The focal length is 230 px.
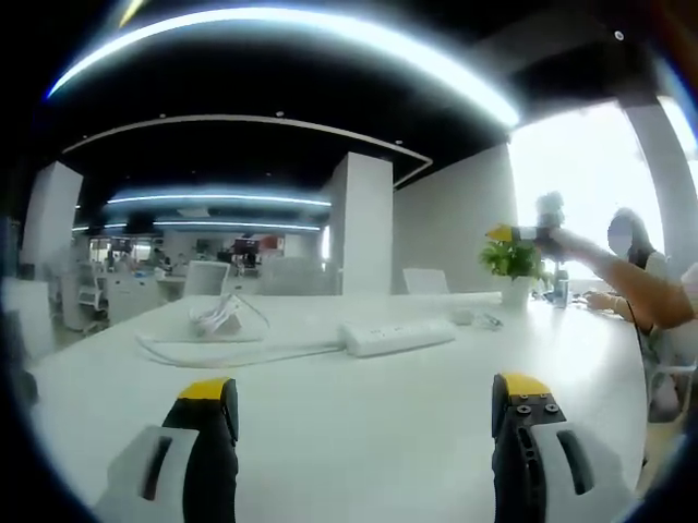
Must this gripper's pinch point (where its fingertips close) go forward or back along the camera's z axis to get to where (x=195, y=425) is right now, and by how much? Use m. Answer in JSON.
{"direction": "back", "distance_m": 0.070}

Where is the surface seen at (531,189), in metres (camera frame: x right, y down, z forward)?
(1.735, -0.849, 1.712)

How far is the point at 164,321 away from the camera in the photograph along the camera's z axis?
34.7cm

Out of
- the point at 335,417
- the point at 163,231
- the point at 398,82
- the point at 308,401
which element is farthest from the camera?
the point at 163,231

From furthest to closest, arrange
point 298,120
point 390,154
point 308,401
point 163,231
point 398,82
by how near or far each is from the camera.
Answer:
1. point 163,231
2. point 390,154
3. point 298,120
4. point 398,82
5. point 308,401

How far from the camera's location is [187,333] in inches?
12.18

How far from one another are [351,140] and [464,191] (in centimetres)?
155.7

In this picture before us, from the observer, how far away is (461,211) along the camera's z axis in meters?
2.54

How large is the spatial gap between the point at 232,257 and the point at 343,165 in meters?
2.80

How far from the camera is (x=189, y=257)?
145.64 inches

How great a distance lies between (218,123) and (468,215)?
10.881ft

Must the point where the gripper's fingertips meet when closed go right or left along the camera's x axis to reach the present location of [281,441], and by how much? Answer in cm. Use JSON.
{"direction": "left", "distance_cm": 5.1}

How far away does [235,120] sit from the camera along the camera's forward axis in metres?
2.02

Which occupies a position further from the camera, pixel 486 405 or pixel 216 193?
pixel 216 193

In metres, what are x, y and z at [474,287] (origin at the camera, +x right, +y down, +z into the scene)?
(1.312, 0.150, 2.364)

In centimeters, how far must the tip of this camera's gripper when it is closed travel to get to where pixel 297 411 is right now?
9.3

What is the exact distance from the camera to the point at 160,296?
5.518 feet

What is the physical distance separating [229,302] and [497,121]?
2.75m

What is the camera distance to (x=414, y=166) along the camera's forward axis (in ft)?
9.92

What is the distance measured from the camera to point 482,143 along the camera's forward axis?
2.09 m

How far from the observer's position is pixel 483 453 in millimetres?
103

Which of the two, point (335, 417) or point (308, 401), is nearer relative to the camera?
point (335, 417)

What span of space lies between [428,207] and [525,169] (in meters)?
1.53

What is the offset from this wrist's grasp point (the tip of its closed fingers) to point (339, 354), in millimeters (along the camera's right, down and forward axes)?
(-24, 63, 186)

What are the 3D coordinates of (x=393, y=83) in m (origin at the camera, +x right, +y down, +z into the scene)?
(0.327, -1.789, 1.600)

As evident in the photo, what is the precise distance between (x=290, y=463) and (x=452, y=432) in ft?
0.39

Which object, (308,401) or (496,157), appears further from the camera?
(496,157)
